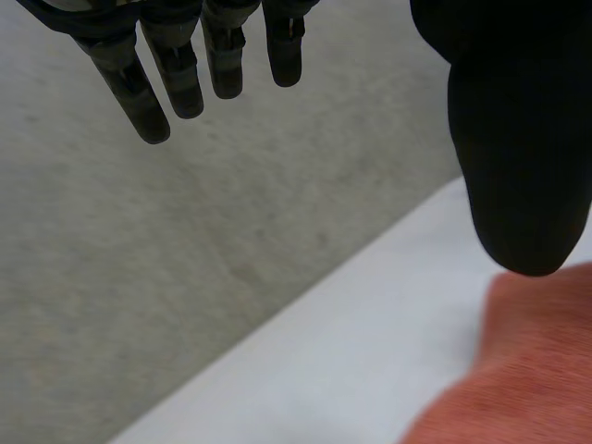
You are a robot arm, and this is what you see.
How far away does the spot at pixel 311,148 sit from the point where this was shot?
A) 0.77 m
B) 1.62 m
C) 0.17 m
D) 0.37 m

A

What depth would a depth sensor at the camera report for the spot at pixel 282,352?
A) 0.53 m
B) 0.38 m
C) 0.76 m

A

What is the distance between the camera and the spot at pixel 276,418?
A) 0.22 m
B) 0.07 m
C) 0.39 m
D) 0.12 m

C

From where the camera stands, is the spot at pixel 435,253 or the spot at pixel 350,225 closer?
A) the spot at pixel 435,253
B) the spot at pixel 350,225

A

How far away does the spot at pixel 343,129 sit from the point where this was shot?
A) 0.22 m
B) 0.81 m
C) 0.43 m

B

